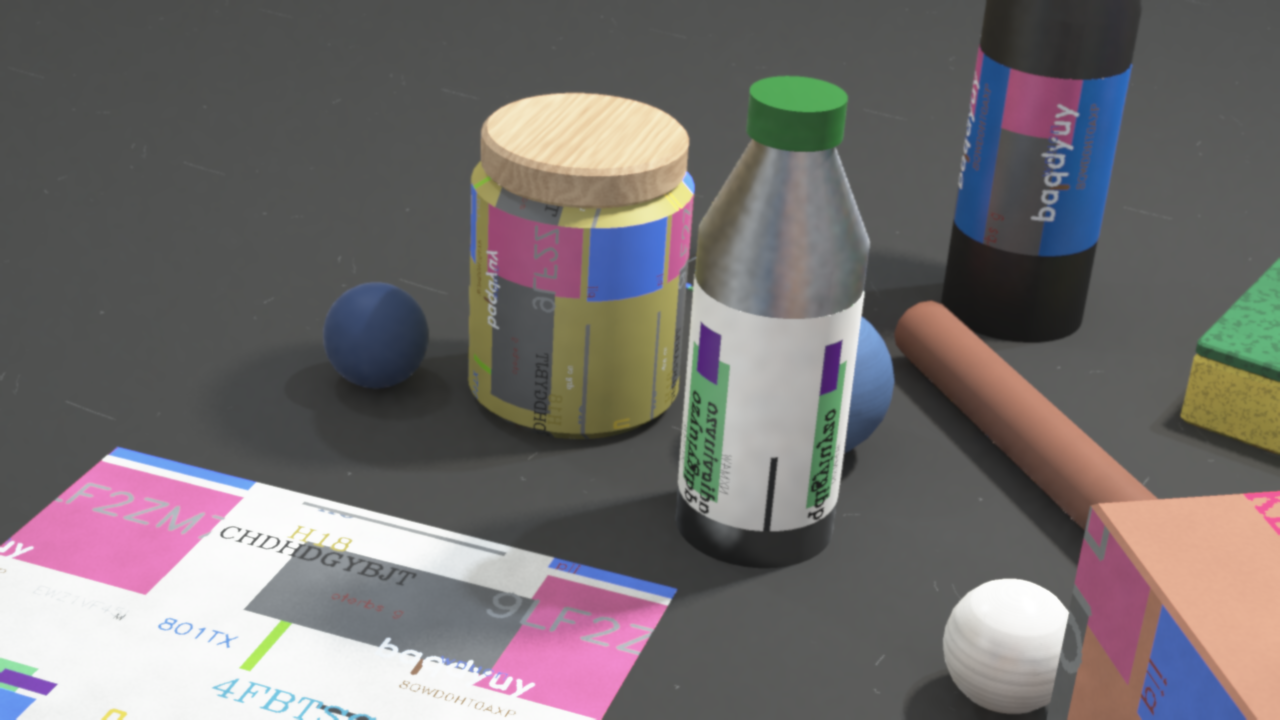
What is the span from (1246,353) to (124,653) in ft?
1.37

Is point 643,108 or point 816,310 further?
point 643,108

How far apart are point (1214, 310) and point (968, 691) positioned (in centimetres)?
32.3

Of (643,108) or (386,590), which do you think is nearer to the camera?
(386,590)

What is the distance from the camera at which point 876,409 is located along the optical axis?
26.57 inches

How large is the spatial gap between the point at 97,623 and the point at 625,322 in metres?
0.21

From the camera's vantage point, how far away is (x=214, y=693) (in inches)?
22.13

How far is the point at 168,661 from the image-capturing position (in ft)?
1.88

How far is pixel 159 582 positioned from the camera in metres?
0.61

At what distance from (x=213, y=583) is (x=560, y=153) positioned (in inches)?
7.31

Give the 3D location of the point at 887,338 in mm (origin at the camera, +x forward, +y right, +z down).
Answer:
(785, 102, -9)

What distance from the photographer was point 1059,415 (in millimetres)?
686

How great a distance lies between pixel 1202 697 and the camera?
25.8cm

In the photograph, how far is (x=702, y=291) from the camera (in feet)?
1.98

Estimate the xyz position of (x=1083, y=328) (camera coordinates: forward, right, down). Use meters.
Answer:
(0.803, 0.187, -0.013)

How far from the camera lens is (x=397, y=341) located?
0.70 m

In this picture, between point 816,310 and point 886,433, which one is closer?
point 816,310
